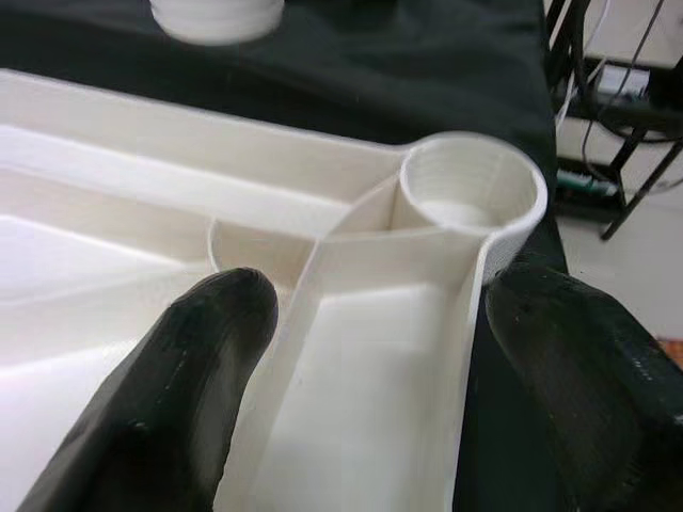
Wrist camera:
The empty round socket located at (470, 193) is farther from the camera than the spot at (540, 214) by 0.034 meters.
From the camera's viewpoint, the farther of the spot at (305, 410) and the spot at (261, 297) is the spot at (305, 410).
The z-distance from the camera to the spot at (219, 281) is 0.086 meters.
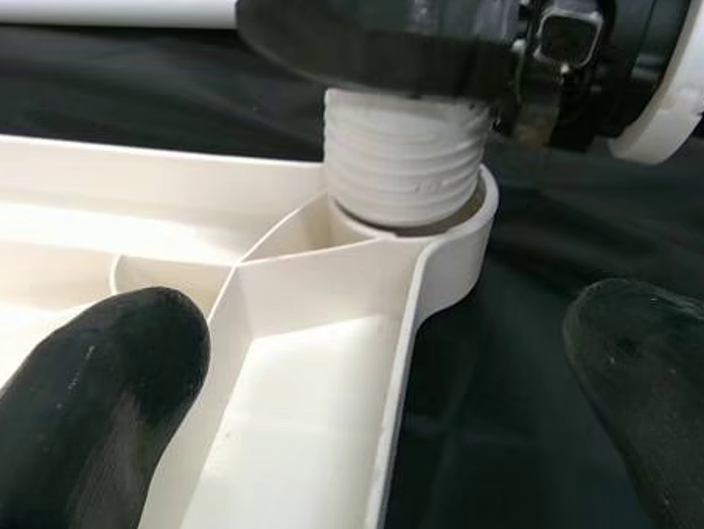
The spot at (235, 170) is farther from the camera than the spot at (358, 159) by 0.035 meters.
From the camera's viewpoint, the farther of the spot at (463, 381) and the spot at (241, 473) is the spot at (463, 381).
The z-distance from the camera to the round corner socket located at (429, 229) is 0.197 meters.
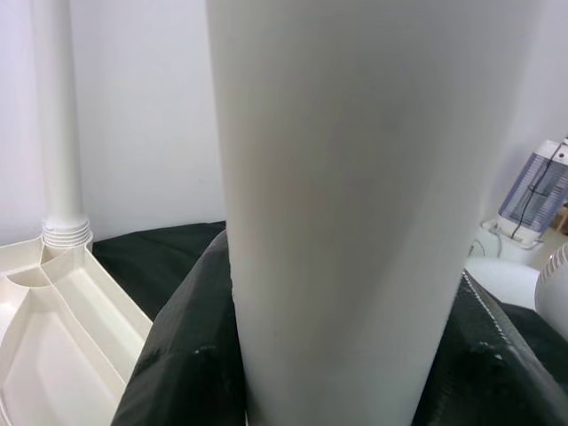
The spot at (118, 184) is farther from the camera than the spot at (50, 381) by 0.168 meters.
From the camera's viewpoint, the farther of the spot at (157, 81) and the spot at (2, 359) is the spot at (157, 81).
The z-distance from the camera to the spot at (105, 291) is 0.442 meters.
